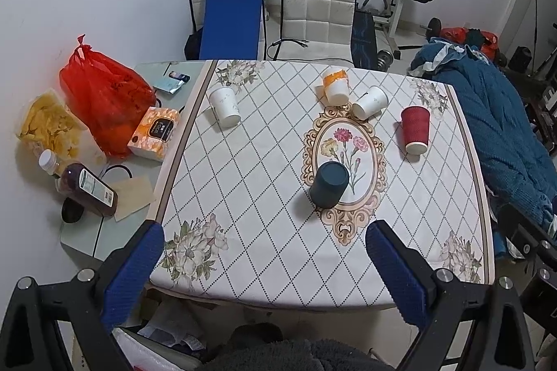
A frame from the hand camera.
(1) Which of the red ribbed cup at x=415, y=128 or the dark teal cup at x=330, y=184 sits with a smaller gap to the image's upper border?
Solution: the red ribbed cup
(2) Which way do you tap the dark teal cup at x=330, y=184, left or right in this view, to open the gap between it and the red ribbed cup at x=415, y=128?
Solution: left
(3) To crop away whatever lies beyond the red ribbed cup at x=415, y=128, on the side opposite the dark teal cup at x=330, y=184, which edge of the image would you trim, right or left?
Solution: right
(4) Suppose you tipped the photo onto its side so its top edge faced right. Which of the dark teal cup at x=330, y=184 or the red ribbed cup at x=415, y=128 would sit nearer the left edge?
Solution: the dark teal cup
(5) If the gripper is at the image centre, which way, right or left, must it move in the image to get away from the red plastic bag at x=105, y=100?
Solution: right
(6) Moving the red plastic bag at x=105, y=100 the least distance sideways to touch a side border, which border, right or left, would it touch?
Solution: left
